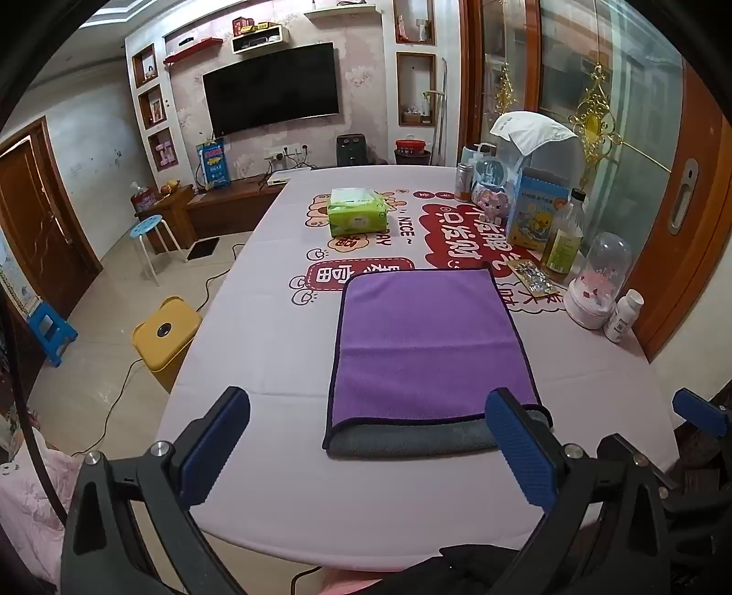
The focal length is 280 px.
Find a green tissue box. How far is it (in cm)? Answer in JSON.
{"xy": [359, 213], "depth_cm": 61.5}
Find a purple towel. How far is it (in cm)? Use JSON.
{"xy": [426, 343], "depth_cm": 42.0}
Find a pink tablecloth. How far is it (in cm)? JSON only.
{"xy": [275, 348], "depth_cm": 43.4}
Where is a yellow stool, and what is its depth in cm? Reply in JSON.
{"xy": [165, 334], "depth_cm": 86.9}
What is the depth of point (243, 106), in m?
1.697
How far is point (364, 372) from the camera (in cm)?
39.2
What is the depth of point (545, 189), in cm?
48.1
